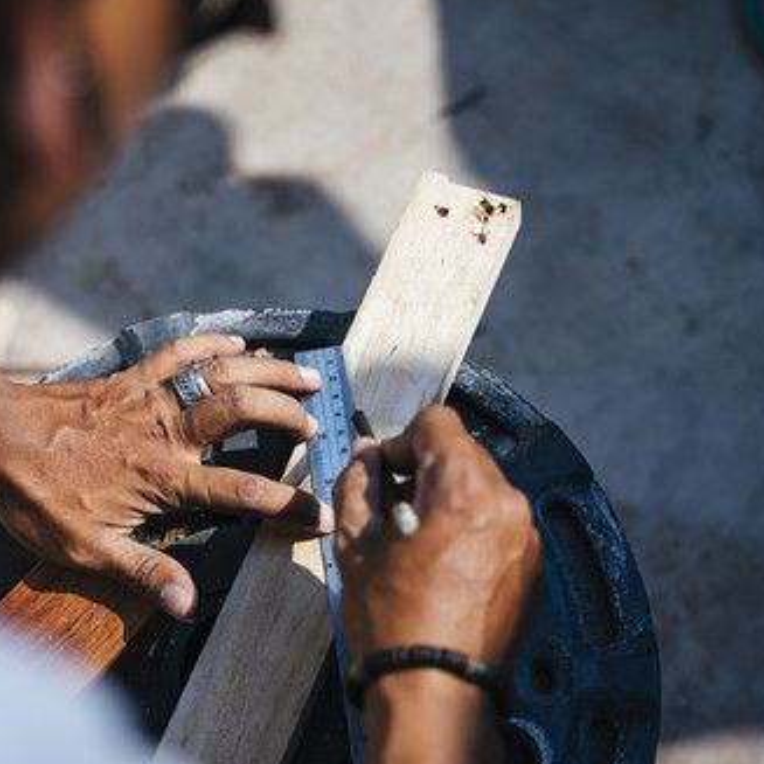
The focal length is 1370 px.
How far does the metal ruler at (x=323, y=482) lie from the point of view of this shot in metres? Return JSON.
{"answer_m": 0.702}
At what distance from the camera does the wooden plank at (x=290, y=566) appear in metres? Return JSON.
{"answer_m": 0.686}
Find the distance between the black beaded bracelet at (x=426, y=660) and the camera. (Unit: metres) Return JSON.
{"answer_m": 0.575}
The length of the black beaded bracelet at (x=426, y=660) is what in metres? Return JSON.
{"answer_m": 0.067}
